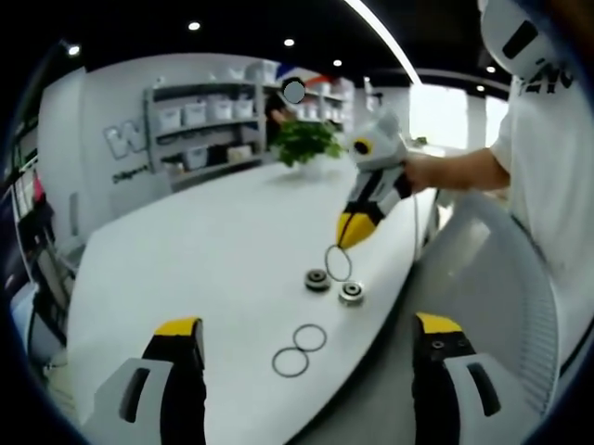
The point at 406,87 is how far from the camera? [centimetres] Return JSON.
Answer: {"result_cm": 367.4}
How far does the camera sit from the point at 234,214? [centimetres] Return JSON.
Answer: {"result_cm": 62.8}
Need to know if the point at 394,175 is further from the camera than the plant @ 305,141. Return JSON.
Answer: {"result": false}
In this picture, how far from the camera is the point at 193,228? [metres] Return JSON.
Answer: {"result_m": 0.549}
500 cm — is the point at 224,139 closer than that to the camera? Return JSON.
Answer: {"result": true}
